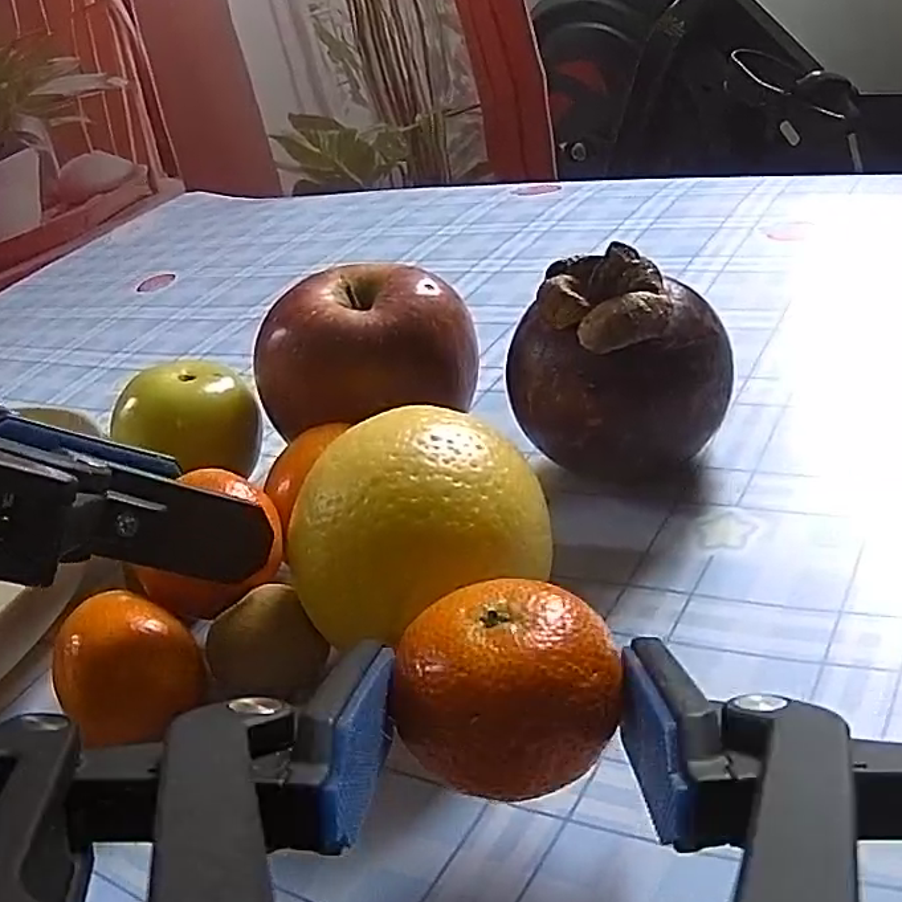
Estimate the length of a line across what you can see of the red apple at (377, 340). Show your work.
True size ≈ 6.3 cm
Edges: (255, 361), (473, 325)
Size in pixels = √((473 - 255)² + (361 - 325)²) = 221 px
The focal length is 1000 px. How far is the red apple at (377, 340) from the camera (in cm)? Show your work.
Depth = focal length · true size / size in pixels = 1000 · 6.3 / 221 = 28.5 cm
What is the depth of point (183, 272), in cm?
54.0
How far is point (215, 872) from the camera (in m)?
0.066
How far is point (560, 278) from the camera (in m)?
0.246
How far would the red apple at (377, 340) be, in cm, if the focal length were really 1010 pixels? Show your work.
Depth = focal length · true size / size in pixels = 1010 · 6.3 / 221 = 28.8 cm
